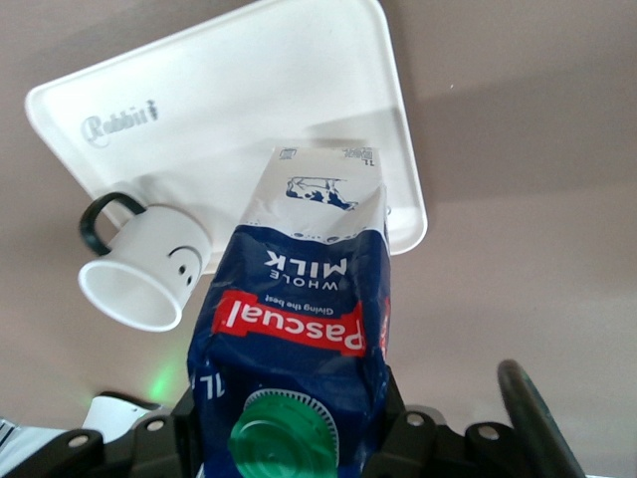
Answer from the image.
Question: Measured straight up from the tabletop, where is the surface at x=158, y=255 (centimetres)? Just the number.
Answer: 6.6

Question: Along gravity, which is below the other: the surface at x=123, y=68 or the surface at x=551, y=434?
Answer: surface at x=123, y=68

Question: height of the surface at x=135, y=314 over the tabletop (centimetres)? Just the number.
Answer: 8.6

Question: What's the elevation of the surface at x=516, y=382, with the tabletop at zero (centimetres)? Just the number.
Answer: 20.7

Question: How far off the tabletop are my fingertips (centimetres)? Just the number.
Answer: 19.3

